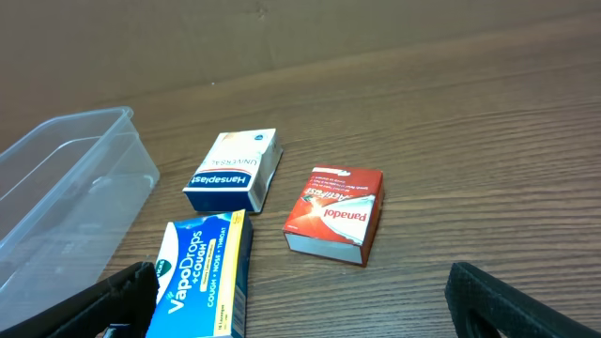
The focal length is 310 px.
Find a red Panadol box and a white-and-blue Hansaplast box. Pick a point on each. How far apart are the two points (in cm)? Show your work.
Red Panadol box: pixel (335, 213), depth ≈ 26.4 cm
White-and-blue Hansaplast box: pixel (235, 171), depth ≈ 32.4 cm
Offset in the image plane ≈ 10.5 cm
Depth offset = 32.4 - 26.4 = 6.0 cm
Distance = sqrt(offset in the image plane^2 + depth offset^2) = sqrt(10.5^2 + 6.0^2) = 12.1 cm
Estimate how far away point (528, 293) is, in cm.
21.4
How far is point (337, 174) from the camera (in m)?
0.300
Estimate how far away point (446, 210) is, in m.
0.280
